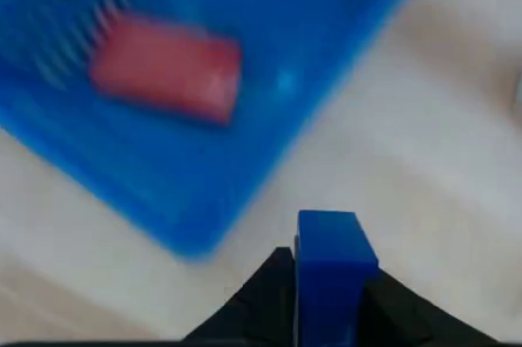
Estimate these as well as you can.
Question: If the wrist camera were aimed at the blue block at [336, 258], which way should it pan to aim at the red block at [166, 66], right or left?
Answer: left

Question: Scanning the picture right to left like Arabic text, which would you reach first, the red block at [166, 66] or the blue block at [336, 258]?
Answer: the blue block

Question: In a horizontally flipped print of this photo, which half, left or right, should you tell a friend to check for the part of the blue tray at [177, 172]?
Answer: right

